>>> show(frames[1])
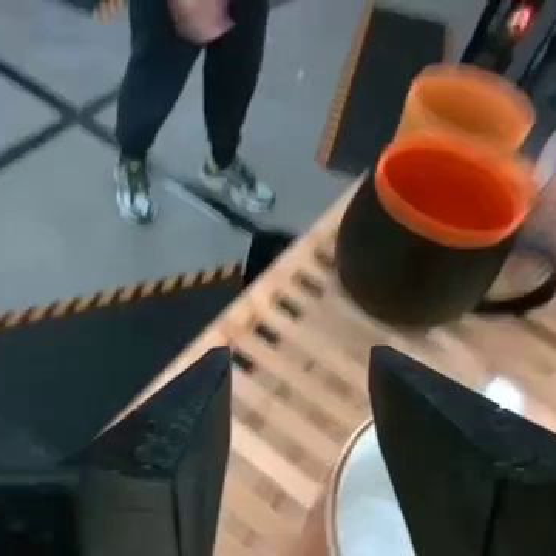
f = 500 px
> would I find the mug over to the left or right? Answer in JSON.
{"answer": "right"}
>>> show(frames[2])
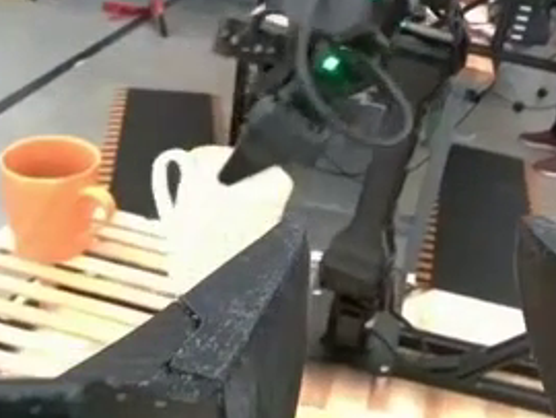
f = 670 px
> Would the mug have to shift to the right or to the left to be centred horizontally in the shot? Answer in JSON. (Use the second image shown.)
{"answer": "right"}
